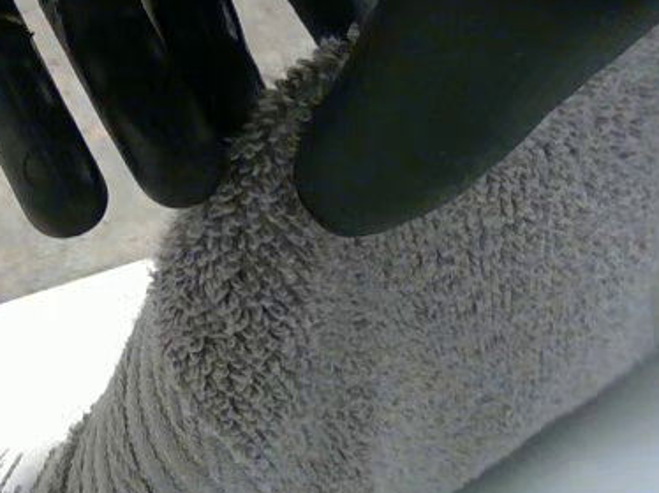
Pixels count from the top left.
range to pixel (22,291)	25.4 inches.
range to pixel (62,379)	19.8 inches.
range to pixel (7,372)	20.6 inches.
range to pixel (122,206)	26.1 inches.
